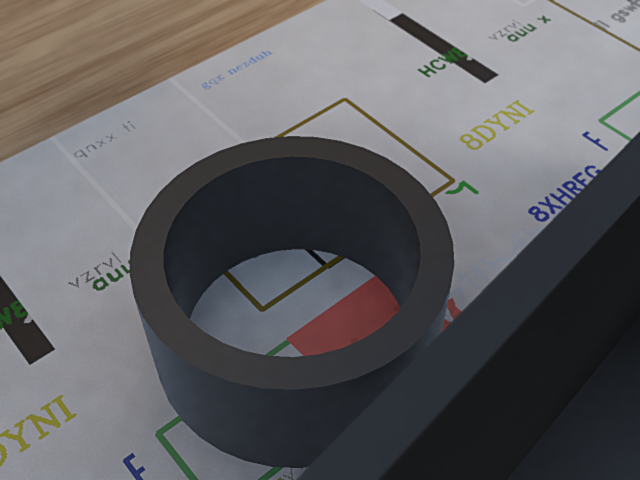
farther from camera: the point at <469, 468> or the point at <234, 213>? Answer in a sentence.
Of the point at <469, 468> and the point at <234, 213>, the camera is farther from the point at <234, 213>.
I'm trying to tell which is farther from the camera, the point at <604, 314> or the point at <213, 253>. Answer in a sentence.
Measured from the camera, the farther of the point at <604, 314> and the point at <213, 253> is the point at <213, 253>.
Tell me if the point at <46, 72> is farther away than the point at <153, 308>.
Yes
What's the straight distance from the point at <153, 308> over to the point at <604, 314>? Answer in a sentence.
Going straight from the point at <153, 308> to the point at <604, 314> covers 12 cm.
depth of the point at <625, 423>
Answer in a sentence.
The point at <625, 423> is at a depth of 25 cm.
